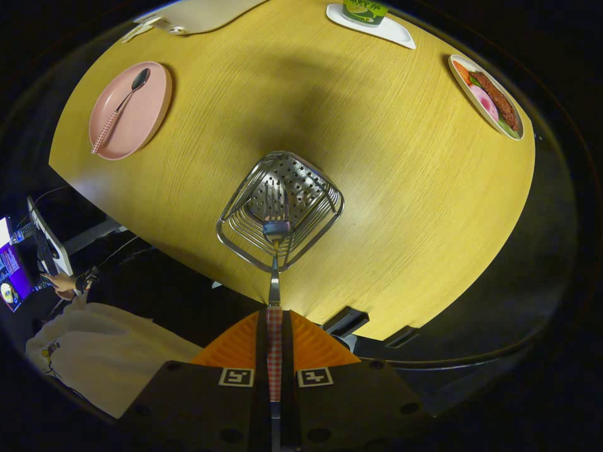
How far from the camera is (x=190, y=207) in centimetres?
26.3

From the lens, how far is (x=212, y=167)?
0.239 meters

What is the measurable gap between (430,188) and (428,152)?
0.055 meters

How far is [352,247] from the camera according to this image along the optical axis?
0.277 meters

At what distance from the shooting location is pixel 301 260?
28.8 cm

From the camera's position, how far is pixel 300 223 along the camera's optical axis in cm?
25.1

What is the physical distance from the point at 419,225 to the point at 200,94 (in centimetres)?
36.3

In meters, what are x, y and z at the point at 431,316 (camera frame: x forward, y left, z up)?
(0.337, -0.289, -0.213)

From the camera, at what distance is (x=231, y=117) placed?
0.212 metres

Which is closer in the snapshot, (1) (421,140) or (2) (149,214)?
(1) (421,140)

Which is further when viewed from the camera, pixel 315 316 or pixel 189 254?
pixel 315 316

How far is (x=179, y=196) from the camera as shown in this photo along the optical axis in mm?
256

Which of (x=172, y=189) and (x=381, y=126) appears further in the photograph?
(x=172, y=189)

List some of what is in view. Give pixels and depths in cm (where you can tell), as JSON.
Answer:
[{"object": "round pink plate", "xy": [150, 122], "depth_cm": 20.1}, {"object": "red-and-white checked handle", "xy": [274, 314]}, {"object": "yellow wooden desk", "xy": [404, 207], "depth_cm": 25.0}]

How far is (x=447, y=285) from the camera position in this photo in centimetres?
30.1

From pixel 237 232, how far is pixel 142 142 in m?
0.206

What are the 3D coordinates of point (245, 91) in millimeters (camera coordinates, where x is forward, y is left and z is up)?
(197, 63, 194)

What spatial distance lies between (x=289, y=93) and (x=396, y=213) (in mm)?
220
